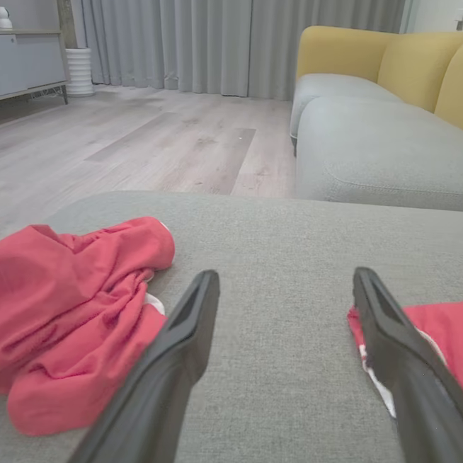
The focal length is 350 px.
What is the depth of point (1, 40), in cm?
192.7
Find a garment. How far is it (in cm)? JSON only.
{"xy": [27, 321], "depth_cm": 19.8}
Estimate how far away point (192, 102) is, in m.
3.16
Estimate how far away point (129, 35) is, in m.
3.40
